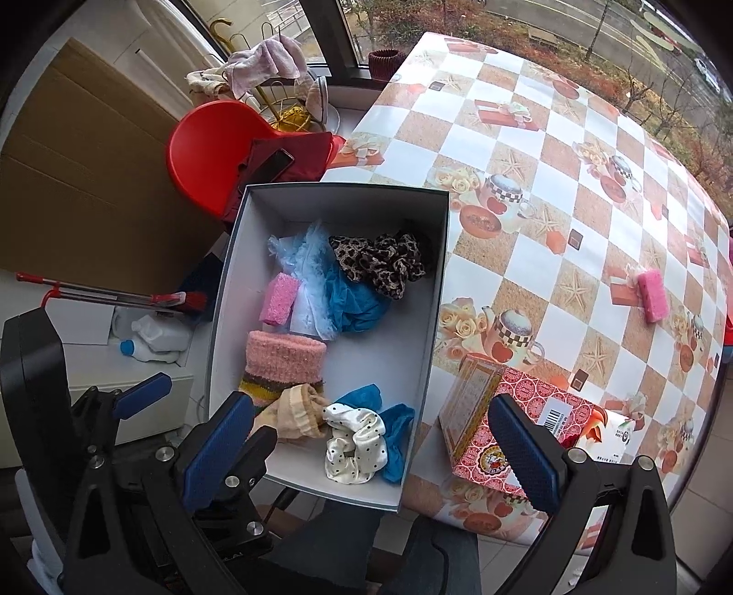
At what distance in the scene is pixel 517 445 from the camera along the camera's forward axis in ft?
0.28

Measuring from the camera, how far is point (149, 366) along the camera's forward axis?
85.8cm

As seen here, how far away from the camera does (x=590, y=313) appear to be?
274 millimetres

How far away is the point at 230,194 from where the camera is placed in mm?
646

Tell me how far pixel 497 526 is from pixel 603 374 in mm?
238

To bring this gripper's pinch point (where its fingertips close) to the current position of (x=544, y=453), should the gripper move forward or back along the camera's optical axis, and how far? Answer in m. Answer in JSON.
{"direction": "back", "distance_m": 0.060}

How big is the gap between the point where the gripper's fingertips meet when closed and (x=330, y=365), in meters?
0.20

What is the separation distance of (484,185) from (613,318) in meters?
0.24

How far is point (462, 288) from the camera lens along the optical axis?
1.011 ft

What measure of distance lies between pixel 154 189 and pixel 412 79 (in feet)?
2.52

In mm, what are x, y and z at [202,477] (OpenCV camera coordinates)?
(-52, 51, 65)

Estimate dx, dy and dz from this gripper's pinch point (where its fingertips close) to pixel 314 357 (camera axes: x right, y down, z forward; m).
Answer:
(-0.053, 0.006, 0.137)

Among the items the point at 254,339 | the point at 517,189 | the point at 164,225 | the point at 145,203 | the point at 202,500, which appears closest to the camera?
the point at 202,500

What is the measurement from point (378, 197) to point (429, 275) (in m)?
0.11

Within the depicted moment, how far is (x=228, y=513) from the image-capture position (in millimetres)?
90

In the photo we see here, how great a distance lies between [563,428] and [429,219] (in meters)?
0.23

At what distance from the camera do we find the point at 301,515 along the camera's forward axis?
0.88 metres

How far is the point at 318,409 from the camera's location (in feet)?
0.87

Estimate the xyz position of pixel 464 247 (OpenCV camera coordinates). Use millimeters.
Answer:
(111, -76, 311)

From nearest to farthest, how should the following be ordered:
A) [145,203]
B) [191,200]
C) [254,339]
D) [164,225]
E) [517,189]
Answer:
[254,339] → [517,189] → [191,200] → [145,203] → [164,225]

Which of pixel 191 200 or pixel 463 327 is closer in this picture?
pixel 463 327

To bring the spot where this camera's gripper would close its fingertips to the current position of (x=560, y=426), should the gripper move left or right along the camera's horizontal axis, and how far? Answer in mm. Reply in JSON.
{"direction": "right", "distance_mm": 121}

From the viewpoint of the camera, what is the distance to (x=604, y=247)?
275 millimetres

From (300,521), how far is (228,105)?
3.258 ft

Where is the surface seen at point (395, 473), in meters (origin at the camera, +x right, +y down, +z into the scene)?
(0.025, 0.154, 0.241)

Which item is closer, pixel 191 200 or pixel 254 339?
pixel 254 339

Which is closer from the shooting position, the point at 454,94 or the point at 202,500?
the point at 202,500
